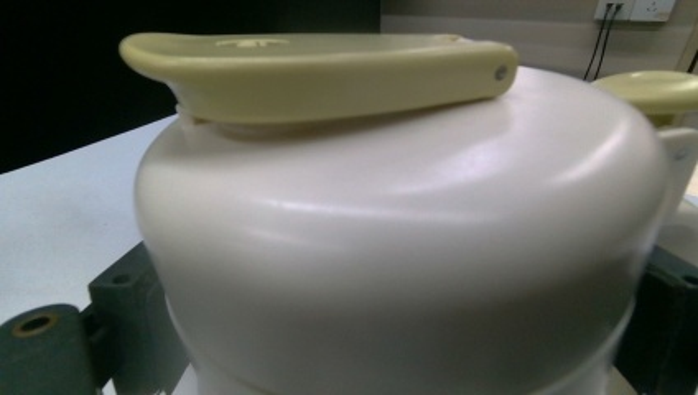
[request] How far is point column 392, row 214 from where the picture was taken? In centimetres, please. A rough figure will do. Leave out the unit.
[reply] 5
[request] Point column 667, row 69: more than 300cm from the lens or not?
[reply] no
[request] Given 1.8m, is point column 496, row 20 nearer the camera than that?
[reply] yes
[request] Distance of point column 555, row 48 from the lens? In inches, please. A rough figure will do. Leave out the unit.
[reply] 46
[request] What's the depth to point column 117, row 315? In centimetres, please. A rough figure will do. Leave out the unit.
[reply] 6
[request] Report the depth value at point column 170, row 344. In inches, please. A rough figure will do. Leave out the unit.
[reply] 3
